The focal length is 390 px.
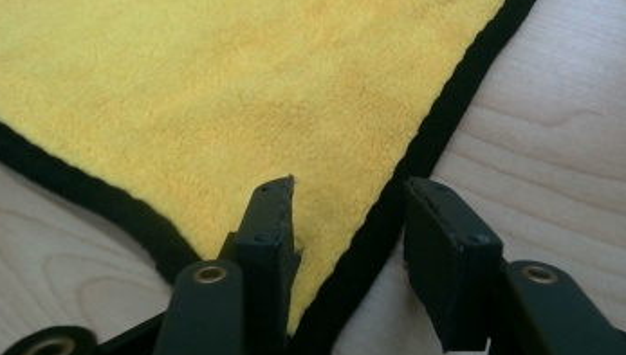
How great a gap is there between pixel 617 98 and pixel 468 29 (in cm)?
5.7

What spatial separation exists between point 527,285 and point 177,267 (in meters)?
0.078

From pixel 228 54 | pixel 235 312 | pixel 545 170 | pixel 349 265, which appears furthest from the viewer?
pixel 228 54

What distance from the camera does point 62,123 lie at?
12.9 centimetres

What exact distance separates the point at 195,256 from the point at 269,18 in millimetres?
105

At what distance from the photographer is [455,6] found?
0.159 meters

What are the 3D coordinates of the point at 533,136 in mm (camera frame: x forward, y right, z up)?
(128, 72, 14)

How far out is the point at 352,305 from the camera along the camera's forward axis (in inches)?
3.81

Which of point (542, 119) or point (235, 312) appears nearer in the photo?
point (235, 312)

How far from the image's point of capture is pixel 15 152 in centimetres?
13.6

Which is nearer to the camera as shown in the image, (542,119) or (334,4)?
(542,119)

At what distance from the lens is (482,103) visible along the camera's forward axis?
135 millimetres

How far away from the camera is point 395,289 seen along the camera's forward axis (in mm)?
102

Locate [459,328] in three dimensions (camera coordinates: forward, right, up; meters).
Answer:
(0.070, 0.026, -0.027)

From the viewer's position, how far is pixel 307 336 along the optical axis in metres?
0.085

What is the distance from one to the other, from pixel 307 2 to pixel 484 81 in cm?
7.7

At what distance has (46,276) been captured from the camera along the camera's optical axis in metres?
0.114

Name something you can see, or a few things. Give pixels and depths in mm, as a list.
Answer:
- yellow cloth [208,80]: 142 mm
